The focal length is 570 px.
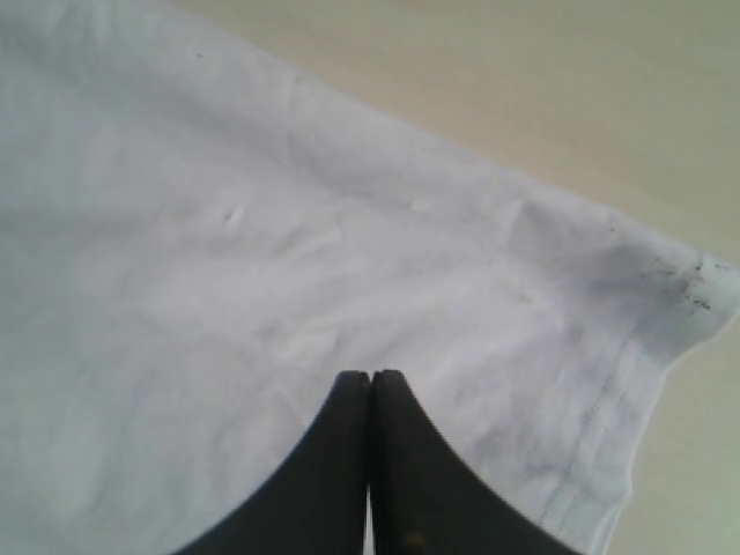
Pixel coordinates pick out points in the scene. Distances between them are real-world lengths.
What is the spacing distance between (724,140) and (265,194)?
0.627 ft

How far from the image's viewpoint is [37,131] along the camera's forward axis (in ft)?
0.73

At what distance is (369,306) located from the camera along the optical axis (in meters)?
0.22

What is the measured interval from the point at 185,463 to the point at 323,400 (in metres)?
0.05

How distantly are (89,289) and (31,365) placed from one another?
3.2 cm

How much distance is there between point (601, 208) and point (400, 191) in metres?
0.08

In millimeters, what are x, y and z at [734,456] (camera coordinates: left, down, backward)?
(-139, 76, -217)

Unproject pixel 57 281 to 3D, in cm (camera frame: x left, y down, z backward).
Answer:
(11.5, 1.0, -21.3)

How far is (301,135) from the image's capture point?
226 mm

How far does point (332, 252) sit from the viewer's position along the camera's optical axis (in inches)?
8.75

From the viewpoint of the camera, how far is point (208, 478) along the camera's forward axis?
20.6cm

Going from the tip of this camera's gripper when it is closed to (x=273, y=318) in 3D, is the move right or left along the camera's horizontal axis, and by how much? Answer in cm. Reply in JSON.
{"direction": "left", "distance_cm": 3.5}

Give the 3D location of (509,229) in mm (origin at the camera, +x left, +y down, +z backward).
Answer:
(-56, -10, -228)

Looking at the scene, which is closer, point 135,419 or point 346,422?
point 346,422

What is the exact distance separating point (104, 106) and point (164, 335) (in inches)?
3.65

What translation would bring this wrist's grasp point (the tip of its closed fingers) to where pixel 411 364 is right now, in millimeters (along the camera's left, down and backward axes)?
(-17, 10, -96)

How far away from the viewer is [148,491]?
0.20 m

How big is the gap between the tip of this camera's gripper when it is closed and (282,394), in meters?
0.10

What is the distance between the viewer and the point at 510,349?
220 mm

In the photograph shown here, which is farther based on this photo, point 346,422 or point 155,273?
point 155,273

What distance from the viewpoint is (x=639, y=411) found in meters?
0.22

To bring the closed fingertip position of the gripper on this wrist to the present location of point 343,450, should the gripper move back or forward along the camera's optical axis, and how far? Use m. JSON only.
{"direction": "back", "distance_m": 0.036}

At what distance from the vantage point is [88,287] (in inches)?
8.40

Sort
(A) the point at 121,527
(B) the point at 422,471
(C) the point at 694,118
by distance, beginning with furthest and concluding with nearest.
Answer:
(C) the point at 694,118
(A) the point at 121,527
(B) the point at 422,471

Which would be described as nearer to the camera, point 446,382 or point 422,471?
point 422,471

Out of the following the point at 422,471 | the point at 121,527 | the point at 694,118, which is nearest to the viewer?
the point at 422,471
